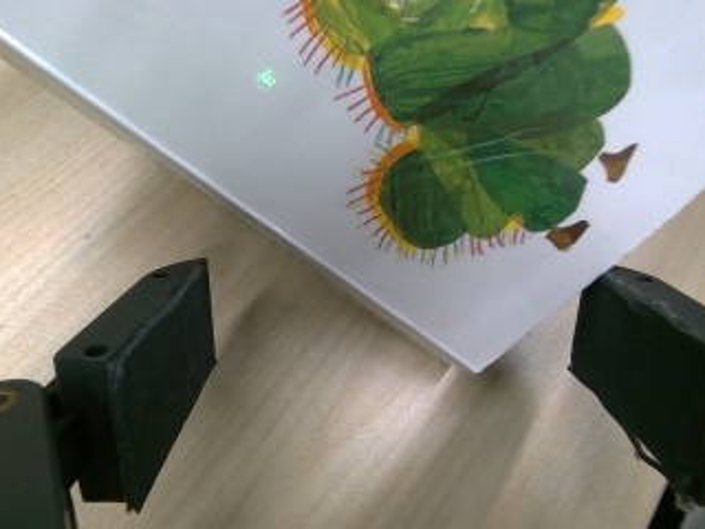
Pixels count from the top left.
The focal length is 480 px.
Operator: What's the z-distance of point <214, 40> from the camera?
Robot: 6.7 cm
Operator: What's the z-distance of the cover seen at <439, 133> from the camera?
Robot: 7.2 cm
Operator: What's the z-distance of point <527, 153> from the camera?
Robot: 7.3 cm
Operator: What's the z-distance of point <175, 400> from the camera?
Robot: 7.7 cm
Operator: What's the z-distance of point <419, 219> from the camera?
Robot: 7.8 cm
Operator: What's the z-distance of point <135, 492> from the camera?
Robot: 6.5 cm
